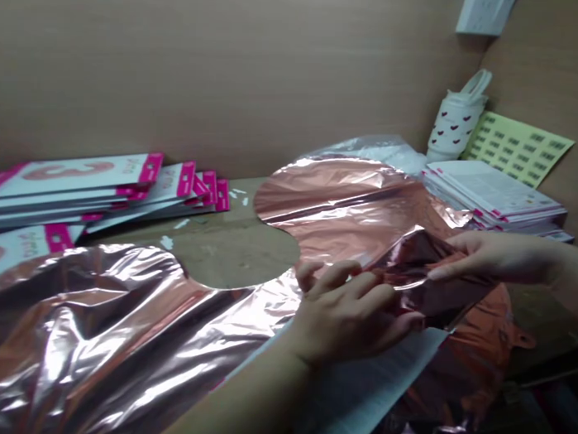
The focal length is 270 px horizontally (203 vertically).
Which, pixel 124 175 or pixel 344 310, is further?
pixel 124 175

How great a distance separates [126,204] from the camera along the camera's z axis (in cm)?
48.7

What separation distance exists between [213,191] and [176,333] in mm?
315

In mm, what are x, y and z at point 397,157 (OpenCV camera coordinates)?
(229, -172, 534)

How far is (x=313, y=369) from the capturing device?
0.208 metres

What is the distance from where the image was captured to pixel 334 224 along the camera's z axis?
0.465 meters

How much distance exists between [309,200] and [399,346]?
0.359 m

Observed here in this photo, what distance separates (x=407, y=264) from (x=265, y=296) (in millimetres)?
187

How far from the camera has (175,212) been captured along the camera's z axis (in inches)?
20.15

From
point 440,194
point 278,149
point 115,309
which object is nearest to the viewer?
point 115,309

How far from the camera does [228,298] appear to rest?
35.5 cm

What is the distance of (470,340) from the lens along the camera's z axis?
261 mm

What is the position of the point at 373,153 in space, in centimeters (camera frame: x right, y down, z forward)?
(18.3, -18.3, 55.5)

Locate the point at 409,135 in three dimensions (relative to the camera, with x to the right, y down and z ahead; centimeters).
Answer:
(28.3, -25.8, 59.1)

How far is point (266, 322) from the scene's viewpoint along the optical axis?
1.054ft

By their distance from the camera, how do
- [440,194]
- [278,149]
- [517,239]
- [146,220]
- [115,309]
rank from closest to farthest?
1. [517,239]
2. [115,309]
3. [440,194]
4. [146,220]
5. [278,149]

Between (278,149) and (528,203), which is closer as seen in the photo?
(528,203)

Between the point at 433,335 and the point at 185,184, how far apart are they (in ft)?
1.557

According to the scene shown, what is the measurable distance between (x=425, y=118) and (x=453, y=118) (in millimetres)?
88

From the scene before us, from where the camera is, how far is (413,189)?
49.6 cm

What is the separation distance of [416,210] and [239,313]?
363 mm

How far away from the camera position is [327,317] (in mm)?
207
